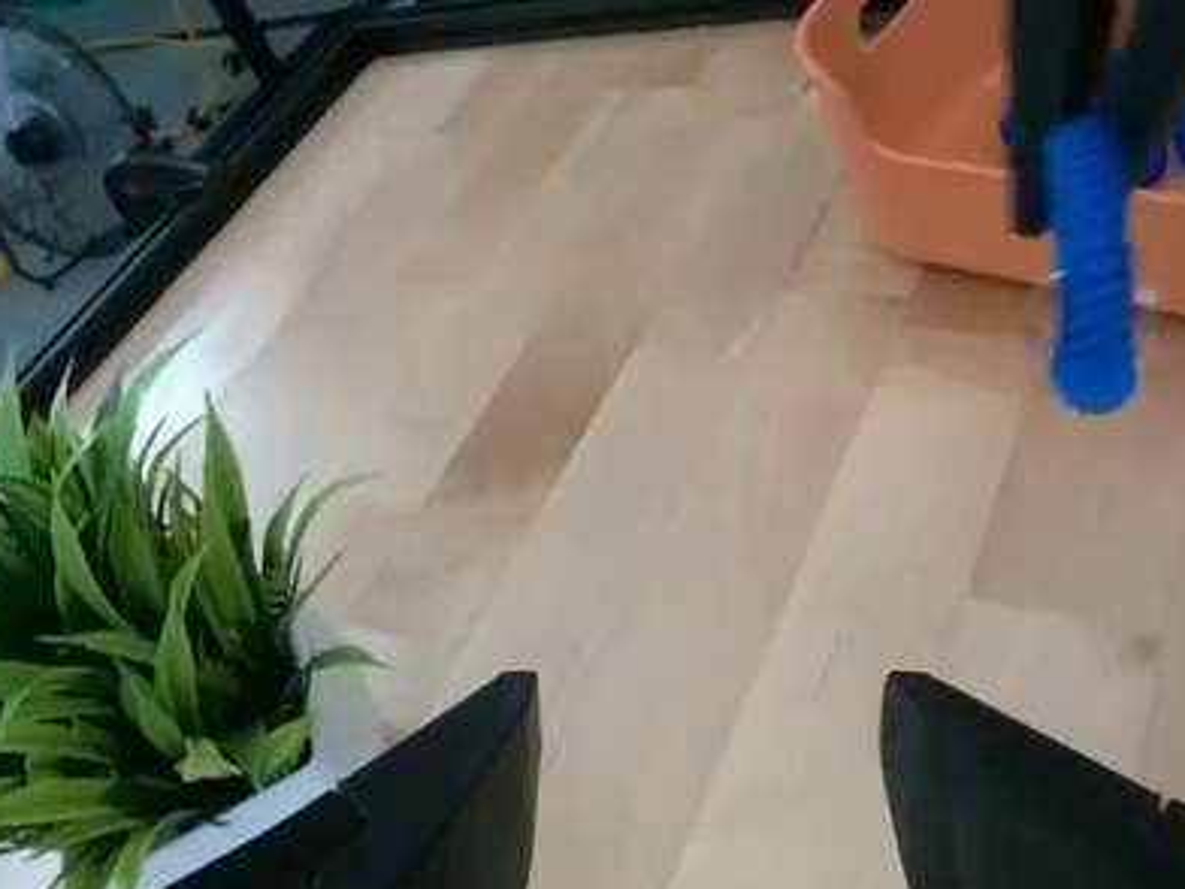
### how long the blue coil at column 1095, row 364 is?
4.6cm

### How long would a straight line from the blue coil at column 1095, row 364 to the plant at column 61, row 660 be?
18.9cm

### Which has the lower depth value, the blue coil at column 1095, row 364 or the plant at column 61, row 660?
The blue coil

